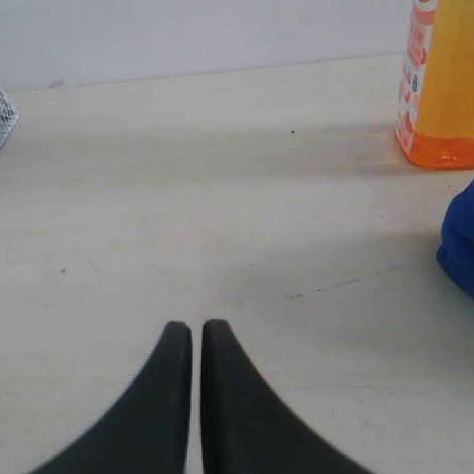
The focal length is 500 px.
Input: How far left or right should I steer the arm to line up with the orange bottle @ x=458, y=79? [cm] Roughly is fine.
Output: right 20 centimeters
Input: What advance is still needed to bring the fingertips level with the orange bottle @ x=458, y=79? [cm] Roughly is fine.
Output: about 30 centimeters
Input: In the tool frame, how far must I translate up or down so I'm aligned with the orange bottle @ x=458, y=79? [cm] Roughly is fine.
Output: up 4 centimeters
